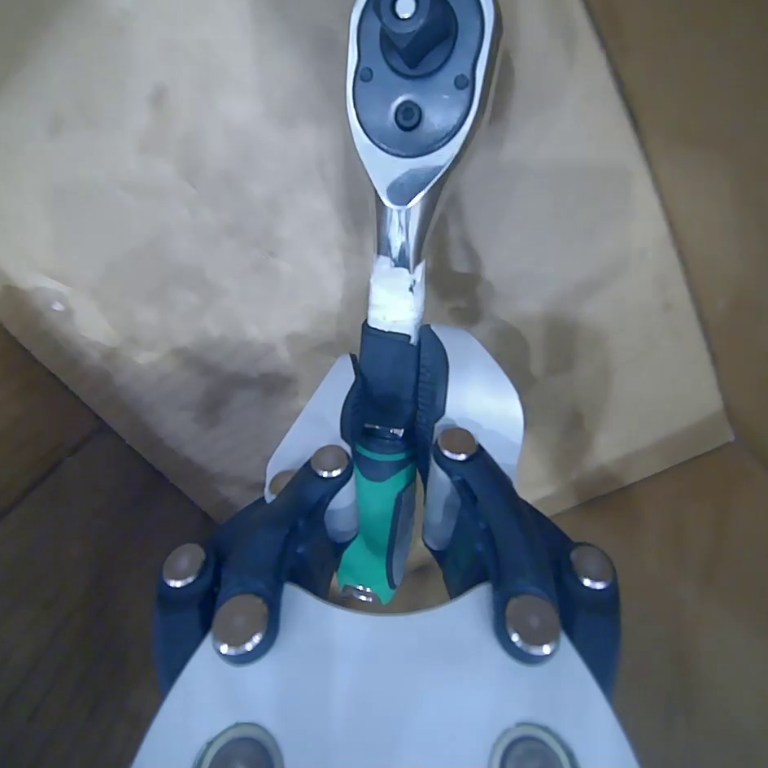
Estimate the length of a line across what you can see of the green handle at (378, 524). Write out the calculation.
Physical size ~ 4.4 cm
Opposite edges: (370, 589), (389, 436)
Apparent size = sqrt((389 - 370)**2 + (589 - 436)**2) = 154 px
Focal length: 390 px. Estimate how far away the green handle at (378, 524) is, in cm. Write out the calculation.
Distance = focal length * physical size / apparent size = 390 * 4.4 / 154 = 11.1 cm
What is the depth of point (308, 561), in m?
0.075
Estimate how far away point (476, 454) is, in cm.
8.4
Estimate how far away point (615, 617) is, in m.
0.060
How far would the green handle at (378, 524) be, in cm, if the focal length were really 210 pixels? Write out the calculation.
Distance = focal length * physical size / apparent size = 210 * 4.4 / 154 = 6.0 cm
